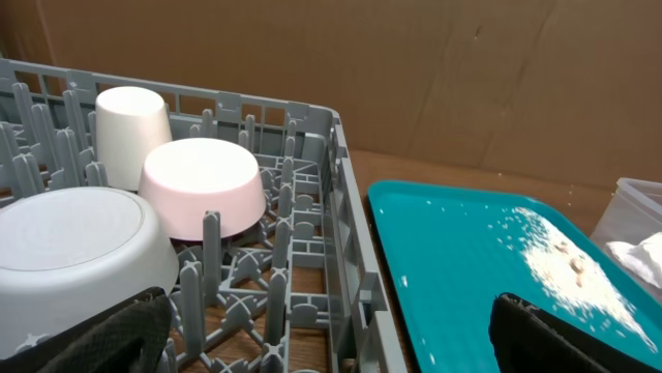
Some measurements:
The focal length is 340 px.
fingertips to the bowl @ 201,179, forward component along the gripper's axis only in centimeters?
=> About 18.3 centimeters
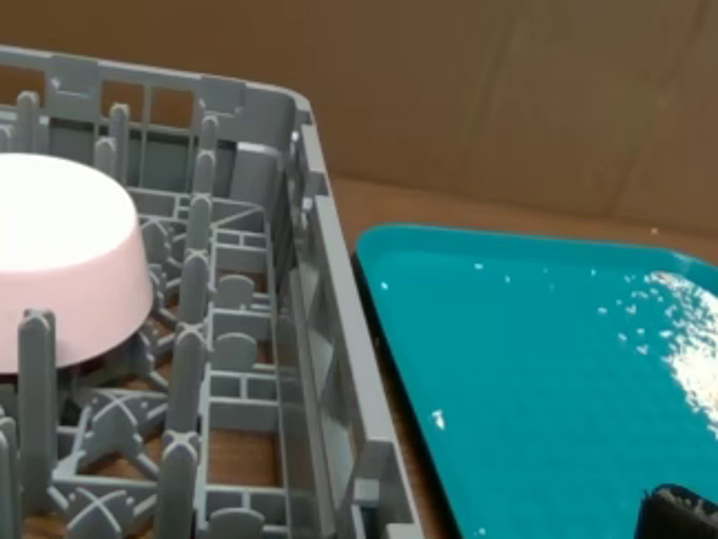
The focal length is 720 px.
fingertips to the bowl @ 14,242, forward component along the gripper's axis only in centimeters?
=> About 18.3 centimeters
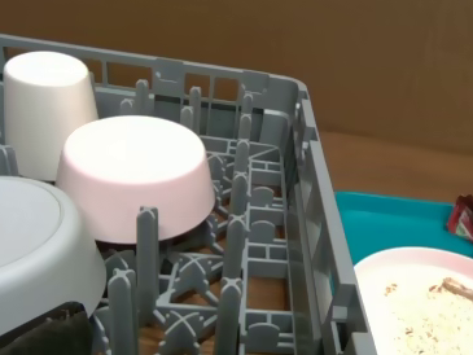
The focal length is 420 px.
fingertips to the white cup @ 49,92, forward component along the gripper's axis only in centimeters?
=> About 23.6 centimeters
